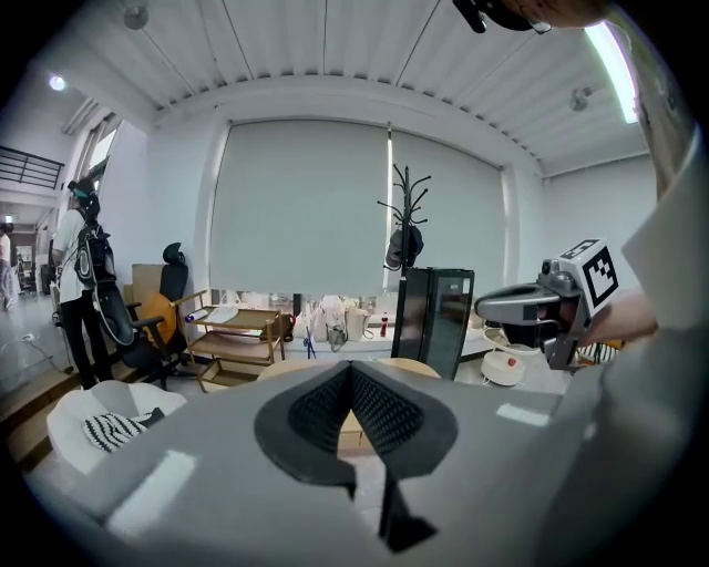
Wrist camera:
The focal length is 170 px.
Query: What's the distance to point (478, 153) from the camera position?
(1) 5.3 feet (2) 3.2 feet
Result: (1) 5.3 feet
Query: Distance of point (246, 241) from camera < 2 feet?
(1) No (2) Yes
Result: (1) No
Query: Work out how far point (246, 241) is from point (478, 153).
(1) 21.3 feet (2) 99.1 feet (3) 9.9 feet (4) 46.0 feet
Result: (3) 9.9 feet
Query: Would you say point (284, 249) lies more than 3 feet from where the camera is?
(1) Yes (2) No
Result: (1) Yes
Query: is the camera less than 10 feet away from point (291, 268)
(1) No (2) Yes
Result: (2) Yes
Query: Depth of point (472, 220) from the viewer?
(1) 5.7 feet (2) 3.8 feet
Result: (1) 5.7 feet
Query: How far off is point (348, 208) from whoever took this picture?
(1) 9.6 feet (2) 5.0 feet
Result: (2) 5.0 feet
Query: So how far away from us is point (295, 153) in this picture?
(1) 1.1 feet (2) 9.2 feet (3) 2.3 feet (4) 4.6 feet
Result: (4) 4.6 feet
